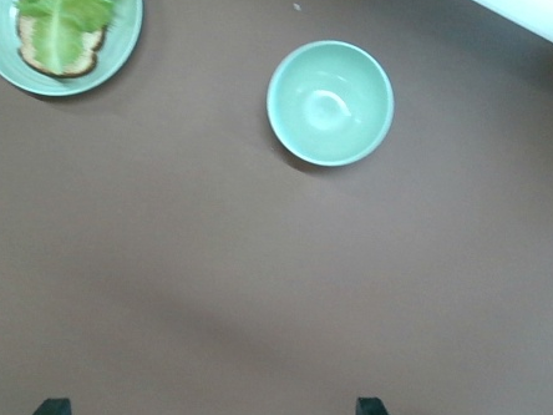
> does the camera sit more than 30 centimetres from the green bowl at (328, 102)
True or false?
true
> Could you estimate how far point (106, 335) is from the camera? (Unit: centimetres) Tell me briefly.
Along the camera's viewing axis, point (106, 335) is 57.3 centimetres out.
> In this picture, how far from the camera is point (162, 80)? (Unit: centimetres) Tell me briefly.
The distance between the lens and point (162, 80) is 57.8 centimetres.
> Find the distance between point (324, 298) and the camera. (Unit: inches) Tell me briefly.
Point (324, 298) appears at a camera distance of 23.0 inches.
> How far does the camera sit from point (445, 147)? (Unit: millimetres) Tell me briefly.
From the lens, point (445, 147) is about 589 millimetres away.
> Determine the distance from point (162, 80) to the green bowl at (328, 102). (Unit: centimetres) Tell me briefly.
Measured point to point, point (162, 80) and the green bowl at (328, 102) are 19.9 centimetres apart.
